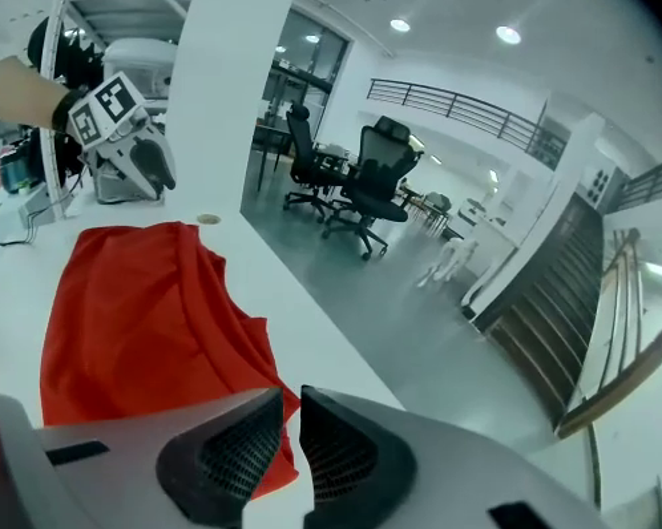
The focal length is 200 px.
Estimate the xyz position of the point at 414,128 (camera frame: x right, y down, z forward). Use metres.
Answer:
(2.290, -3.615, 4.860)

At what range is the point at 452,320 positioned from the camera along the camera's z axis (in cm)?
155.1

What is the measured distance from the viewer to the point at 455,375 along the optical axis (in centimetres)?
107.2

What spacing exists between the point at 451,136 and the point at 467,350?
514.5 centimetres

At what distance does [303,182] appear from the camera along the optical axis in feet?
6.792

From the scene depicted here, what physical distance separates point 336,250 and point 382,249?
1.780ft

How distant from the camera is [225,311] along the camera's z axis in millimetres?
211

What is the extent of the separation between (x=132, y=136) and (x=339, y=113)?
6302mm

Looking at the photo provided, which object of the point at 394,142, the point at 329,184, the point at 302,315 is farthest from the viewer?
the point at 329,184

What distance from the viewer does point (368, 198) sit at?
163.8 cm

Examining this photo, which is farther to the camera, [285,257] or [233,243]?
[285,257]

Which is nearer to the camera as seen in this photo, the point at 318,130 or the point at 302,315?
the point at 302,315

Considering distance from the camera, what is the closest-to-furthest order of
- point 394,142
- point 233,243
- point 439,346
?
1. point 233,243
2. point 439,346
3. point 394,142

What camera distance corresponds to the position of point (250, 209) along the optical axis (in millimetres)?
1807

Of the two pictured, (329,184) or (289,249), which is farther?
(329,184)

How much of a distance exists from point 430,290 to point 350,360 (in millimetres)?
1807

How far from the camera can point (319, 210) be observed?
2.112 meters

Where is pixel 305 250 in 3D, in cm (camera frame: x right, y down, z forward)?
(-19.7, -10.9, 154.6)

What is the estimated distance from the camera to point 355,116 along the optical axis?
511.8cm

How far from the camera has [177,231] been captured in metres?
0.275

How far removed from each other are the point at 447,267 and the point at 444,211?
9.519ft

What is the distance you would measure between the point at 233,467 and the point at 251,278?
0.281 m

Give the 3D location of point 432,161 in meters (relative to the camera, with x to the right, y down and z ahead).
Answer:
(2.560, -2.558, 4.670)
